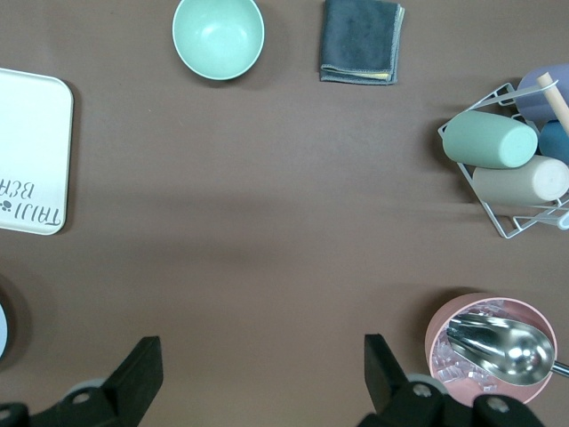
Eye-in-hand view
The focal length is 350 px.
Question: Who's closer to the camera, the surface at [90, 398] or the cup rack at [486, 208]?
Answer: The surface at [90, 398]

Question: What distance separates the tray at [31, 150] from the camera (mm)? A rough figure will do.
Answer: Roughly 578 mm

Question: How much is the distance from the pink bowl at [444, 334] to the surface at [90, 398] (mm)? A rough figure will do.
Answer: Roughly 595 mm

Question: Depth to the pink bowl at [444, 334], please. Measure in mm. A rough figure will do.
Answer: Roughly 578 mm

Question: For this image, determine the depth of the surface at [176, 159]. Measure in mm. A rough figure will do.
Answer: Roughly 581 mm

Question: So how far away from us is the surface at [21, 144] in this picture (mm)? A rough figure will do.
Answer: Roughly 576 mm

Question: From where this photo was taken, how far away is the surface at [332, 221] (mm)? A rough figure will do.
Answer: Roughly 593 mm

